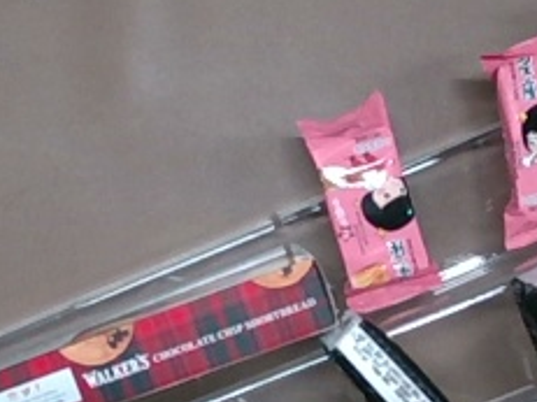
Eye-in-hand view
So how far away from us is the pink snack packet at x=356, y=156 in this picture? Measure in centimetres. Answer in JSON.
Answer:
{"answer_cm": 51.9}
